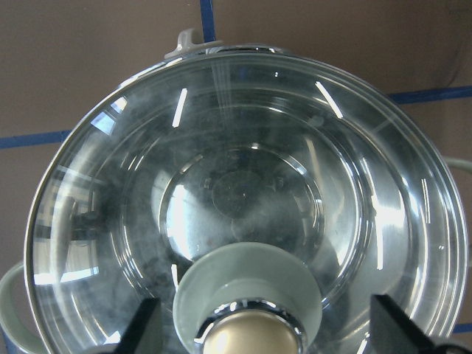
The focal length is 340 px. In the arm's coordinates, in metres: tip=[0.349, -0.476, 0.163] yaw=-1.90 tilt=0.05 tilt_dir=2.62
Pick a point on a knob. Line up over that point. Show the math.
Knob: pixel (247, 291)
Where the gripper would land: (263, 302)
Gap right in the picture ≈ -0.007 m
Gap up in the picture ≈ 0.019 m
Picture right, in the arm's axes = (cos(yaw), sin(yaw)) = (cos(-1.90), sin(-1.90)) = (-0.323, -0.946)
Picture up, in the arm's axes = (-sin(yaw), cos(yaw)) = (0.946, -0.323)
Move = gap right · picture right + gap up · picture up = -0.007 · (-0.323, -0.946) + 0.019 · (0.946, -0.323) = (0.020, 0.000) m
New position = tip + move = (0.349, -0.476) + (0.020, 0.000) = (0.369, -0.476) m
Distance to move = √(0.020² + 0.000²) = 0.02000 m
Already lined up (within 0.02 m)? 0.02000 ≥ 0.02, so no
